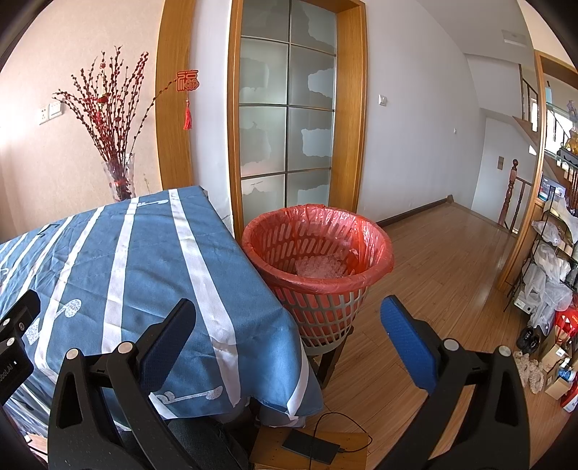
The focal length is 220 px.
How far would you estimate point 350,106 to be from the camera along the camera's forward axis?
4.702ft

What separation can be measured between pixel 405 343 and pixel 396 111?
82.32 inches

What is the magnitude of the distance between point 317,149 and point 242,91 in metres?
0.757

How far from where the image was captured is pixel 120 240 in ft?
1.163

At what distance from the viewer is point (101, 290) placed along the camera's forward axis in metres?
0.229

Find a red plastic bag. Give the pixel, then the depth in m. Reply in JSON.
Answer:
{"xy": [318, 253], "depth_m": 0.563}

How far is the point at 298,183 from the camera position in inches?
68.57

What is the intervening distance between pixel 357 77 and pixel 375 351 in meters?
1.765

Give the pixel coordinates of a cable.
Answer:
[310,449]

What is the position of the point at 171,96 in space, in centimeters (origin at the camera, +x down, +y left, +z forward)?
(-62.9, 53.0, 76.8)

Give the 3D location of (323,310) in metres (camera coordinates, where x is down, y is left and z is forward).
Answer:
(0.123, -0.058, 0.348)

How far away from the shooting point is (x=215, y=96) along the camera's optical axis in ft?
2.934

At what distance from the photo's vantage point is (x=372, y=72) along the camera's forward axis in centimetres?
128.7

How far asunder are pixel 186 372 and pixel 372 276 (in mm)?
274

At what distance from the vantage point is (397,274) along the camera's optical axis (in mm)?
1471

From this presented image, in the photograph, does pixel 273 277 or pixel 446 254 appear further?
pixel 446 254

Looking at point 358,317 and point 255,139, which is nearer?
point 358,317

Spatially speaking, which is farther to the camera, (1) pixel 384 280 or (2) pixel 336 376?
(1) pixel 384 280

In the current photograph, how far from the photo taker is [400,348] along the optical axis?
81mm
